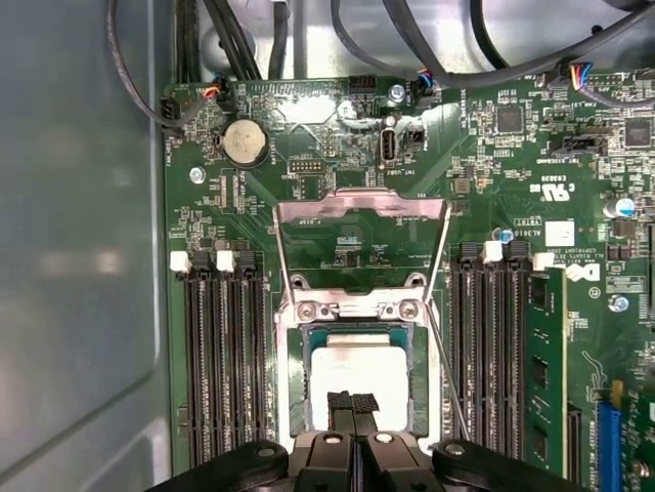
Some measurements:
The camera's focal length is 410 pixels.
> Give me the range from the camera to the point at (x=654, y=95).
0.184 m, roughly.
> Which is closer to the camera if you compare the point at (x=73, y=151) and the point at (x=407, y=291)?
The closer one is the point at (x=73, y=151).
> Now find how far the point at (x=407, y=291) is from the point at (x=654, y=95).
Roughly 0.145 m.
> How far is the point at (x=319, y=158) from me, looking through this camera?
It's 0.190 m away.
> Estimate how far the point at (x=167, y=372) lies from the point at (x=477, y=273) in the physical scene.
Best guess: 0.153 m.
> Find the distance between the point at (x=526, y=421) and the camera.
Around 0.183 m.
